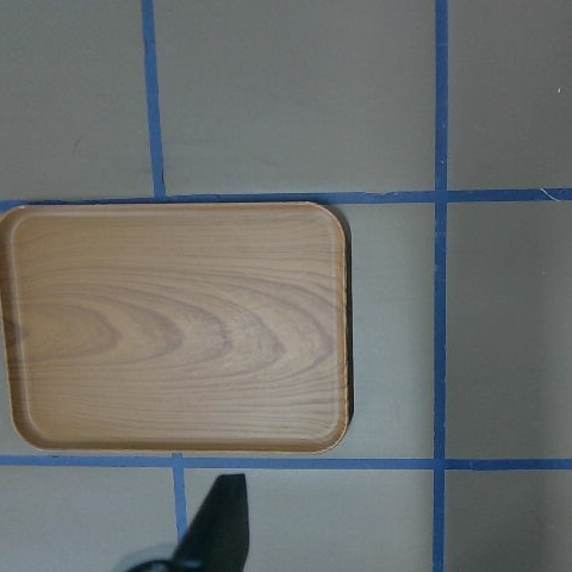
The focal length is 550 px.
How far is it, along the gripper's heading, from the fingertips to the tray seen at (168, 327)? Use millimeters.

The tray seen at (168, 327): 333 millimeters.

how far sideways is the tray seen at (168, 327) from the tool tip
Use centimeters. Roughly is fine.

Maybe 19 centimeters left.

